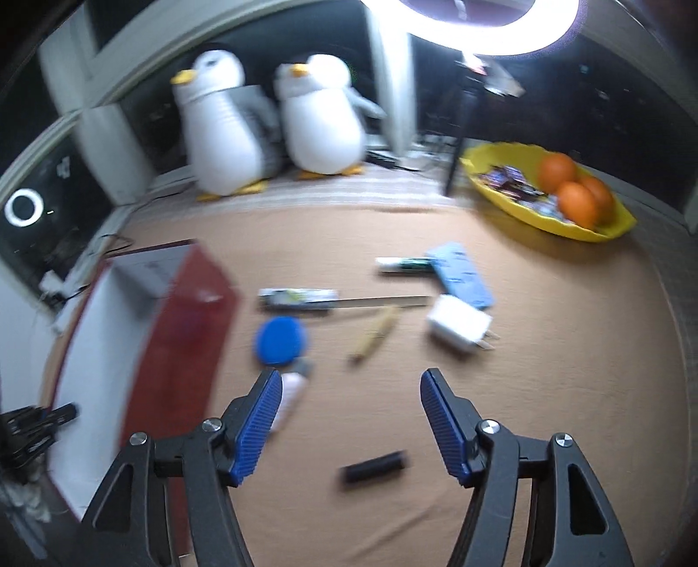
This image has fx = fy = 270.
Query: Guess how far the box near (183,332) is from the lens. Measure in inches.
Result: It's 8.0 inches away.
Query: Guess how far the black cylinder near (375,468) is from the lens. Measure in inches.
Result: It's 7.1 inches away.
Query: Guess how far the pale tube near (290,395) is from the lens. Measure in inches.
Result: It's 8.7 inches away.
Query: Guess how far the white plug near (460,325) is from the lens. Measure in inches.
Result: It's 8.8 inches away.
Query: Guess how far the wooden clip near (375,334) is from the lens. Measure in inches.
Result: It's 9.6 inches away.
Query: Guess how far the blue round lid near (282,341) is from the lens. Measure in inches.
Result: It's 9.9 inches away.
